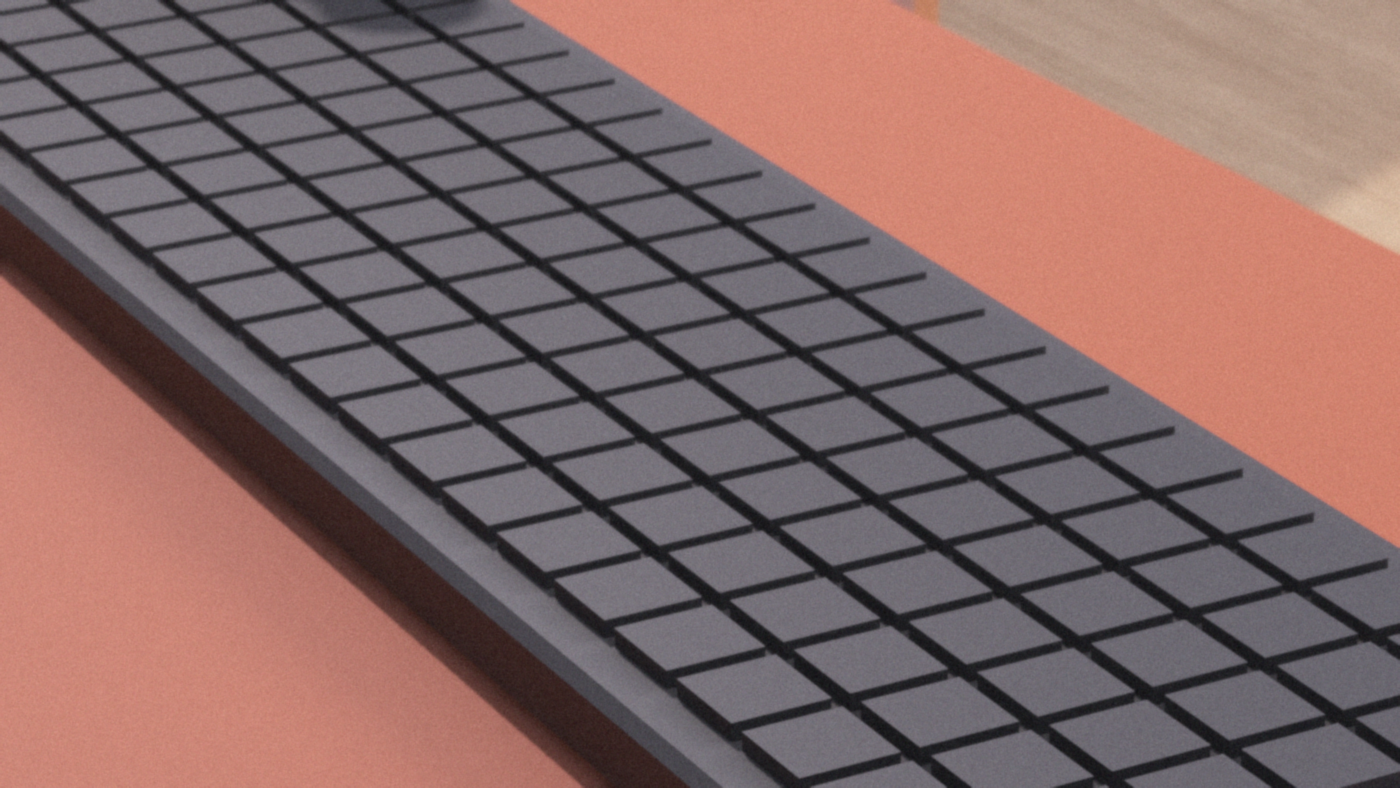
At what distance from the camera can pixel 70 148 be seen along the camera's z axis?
908 mm

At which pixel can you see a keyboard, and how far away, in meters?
(675,417), 0.792 meters

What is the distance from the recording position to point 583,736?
2.345ft

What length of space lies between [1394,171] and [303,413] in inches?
103.35

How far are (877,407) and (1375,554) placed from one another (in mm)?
94

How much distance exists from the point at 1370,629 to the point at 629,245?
0.635 ft

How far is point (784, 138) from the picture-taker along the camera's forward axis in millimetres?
960

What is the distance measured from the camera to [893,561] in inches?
29.19

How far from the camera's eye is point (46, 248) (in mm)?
879

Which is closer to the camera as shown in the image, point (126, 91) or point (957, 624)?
point (957, 624)

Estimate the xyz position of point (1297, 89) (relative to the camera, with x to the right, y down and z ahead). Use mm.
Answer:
(420, -214, 3522)

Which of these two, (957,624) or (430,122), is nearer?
(957,624)

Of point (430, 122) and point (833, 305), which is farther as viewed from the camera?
point (430, 122)

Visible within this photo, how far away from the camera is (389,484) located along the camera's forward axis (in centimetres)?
77.6

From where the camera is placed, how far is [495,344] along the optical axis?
821mm

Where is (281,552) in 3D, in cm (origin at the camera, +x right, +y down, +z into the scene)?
(-6.6, 2.5, 78.7)

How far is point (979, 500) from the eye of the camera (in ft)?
2.50

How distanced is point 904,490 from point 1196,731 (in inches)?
3.43
